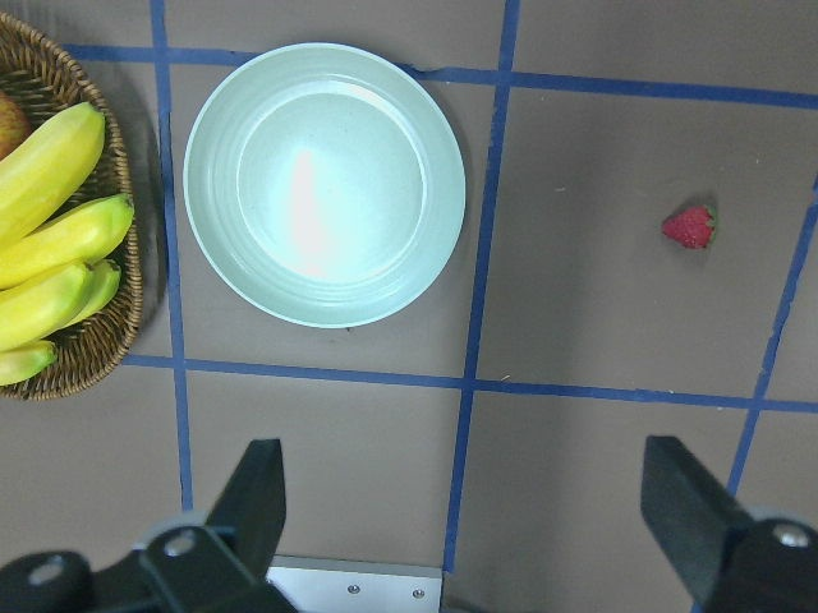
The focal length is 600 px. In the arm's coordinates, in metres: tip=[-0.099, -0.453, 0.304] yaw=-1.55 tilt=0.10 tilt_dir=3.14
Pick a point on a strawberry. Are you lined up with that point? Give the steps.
Strawberry: pixel (692, 226)
Going straight down, the gripper lands at: (444, 238)
Error right in the image ≈ 0.173 m
Error up in the image ≈ 0.006 m
Image right, in the arm's axes = (cos(yaw), sin(yaw)) = (cos(-1.55), sin(-1.55)) = (0.021, -1.000)
Image up, in the arm's axes = (-sin(yaw), cos(yaw)) = (1.000, 0.021)
Move = error right × image right + error up × image up = 0.173 × (0.021, -1.000) + 0.006 × (1.000, 0.021) = (0.010, -0.173) m
Target = tip + move = (-0.099, -0.453) + (0.010, -0.173) = (-0.089, -0.626) m
Length of the move = √(0.010² + (-0.173)²) = 0.173 m
Lined up (within 0.02 m)? 0.173 ≥ 0.02, so no
